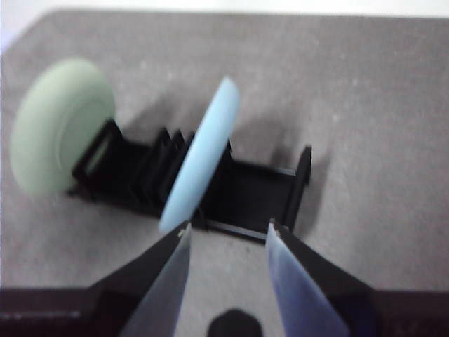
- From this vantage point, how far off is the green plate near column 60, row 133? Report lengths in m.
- 0.388 m
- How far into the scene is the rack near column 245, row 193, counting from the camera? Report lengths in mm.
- 452 mm
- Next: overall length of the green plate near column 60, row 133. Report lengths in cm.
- 18.2 cm
